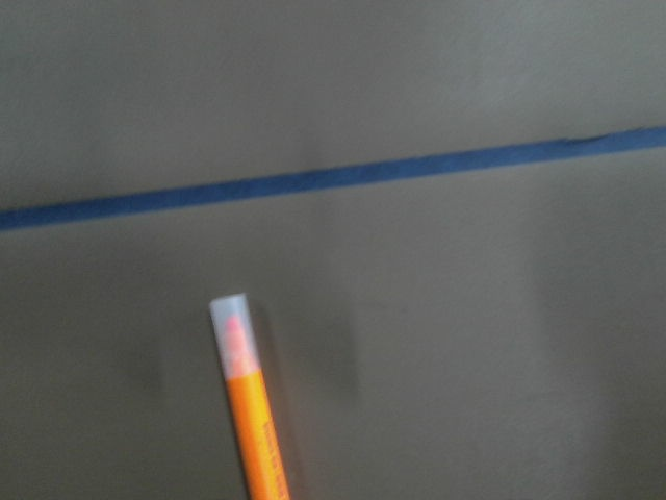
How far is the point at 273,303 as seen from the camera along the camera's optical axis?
231 mm

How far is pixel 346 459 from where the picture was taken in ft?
0.739

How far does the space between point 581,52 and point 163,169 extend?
216 millimetres

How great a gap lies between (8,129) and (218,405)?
6.73 inches

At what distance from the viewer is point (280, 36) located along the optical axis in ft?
0.800

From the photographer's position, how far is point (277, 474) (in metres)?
0.223

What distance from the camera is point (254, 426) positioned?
0.734ft

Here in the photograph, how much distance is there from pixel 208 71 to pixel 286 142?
54 millimetres

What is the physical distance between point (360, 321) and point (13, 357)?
0.166 meters

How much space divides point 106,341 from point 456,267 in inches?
6.71

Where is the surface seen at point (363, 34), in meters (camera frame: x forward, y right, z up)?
(0.244, 0.015, 0.110)

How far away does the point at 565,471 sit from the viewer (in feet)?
0.734

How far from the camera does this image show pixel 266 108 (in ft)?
0.788

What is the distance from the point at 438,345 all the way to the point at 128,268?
0.153 m

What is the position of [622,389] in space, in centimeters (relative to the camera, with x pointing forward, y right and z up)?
(22.7, 13.6, -6.4)

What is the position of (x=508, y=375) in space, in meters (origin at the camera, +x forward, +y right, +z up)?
(0.228, 0.082, -0.058)

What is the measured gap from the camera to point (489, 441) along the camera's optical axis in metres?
0.226

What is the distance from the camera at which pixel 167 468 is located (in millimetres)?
225
